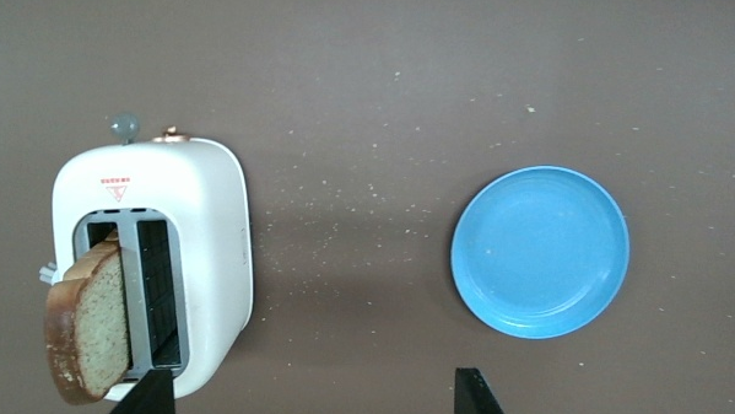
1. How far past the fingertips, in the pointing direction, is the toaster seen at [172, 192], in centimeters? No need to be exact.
22cm
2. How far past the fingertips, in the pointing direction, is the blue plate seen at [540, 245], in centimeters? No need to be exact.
38cm
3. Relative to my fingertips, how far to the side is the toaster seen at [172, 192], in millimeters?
left: 130mm
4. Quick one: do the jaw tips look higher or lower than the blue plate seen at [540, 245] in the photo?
lower
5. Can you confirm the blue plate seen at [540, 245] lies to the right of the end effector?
yes
